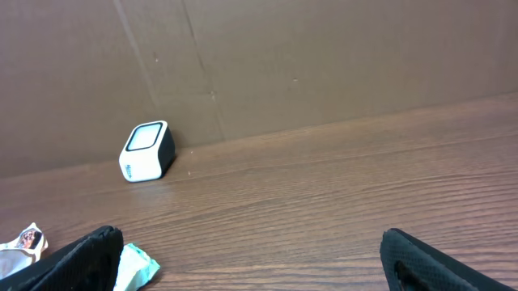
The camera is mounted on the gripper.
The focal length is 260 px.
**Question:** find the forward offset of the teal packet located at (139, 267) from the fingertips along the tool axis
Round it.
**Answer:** Looks like 14 centimeters.

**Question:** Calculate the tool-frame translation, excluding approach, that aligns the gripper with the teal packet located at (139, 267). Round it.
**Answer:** You'd move 14 centimeters left and 19 centimeters down.

